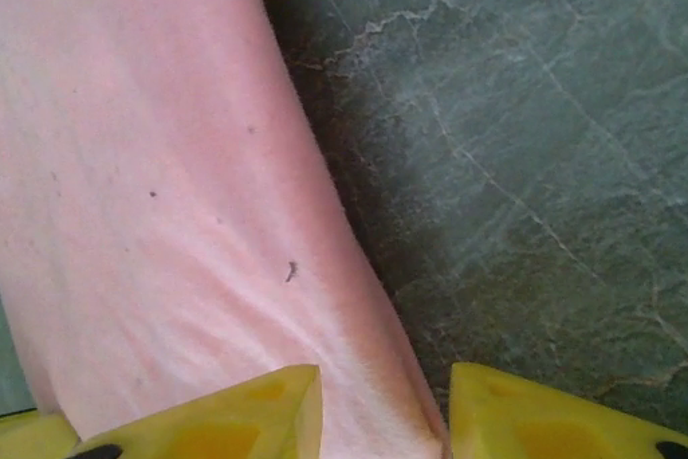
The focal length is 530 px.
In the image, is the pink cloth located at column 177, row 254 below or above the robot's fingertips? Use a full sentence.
The pink cloth located at column 177, row 254 appears above the robot's fingertips in the image.
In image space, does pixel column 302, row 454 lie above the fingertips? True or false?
False.
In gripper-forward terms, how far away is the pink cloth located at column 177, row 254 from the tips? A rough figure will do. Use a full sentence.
Measured along the approach axis, the fingertips are short of the pink cloth located at column 177, row 254 by 0.04 meters.
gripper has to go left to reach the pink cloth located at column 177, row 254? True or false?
True.
